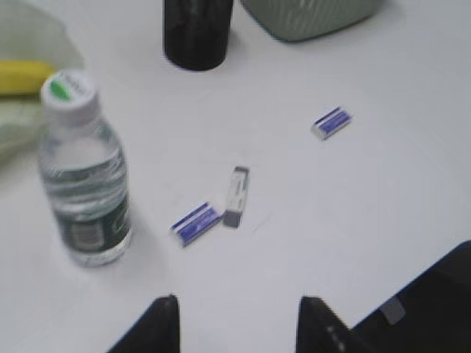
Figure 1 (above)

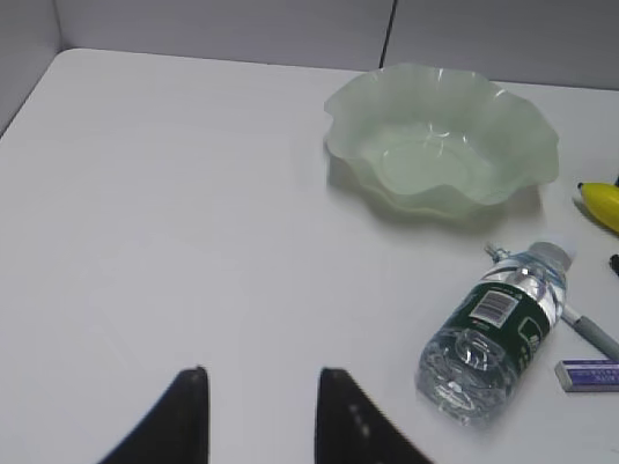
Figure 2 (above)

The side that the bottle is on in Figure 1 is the left.
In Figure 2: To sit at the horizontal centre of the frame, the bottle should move left.
